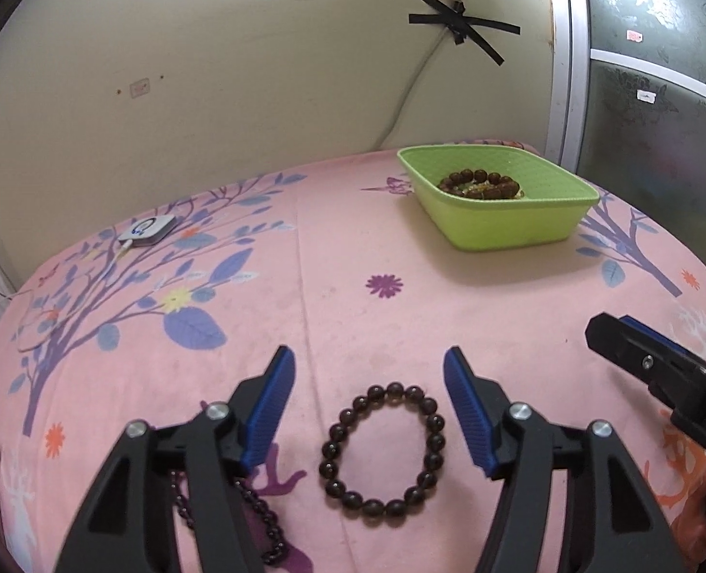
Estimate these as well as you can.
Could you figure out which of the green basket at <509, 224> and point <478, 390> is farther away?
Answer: the green basket at <509, 224>
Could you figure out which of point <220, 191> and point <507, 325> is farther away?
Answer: point <220, 191>
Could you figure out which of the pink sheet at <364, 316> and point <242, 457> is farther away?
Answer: the pink sheet at <364, 316>
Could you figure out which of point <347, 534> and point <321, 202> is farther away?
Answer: point <321, 202>
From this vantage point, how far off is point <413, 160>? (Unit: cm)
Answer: about 31.2 centimeters
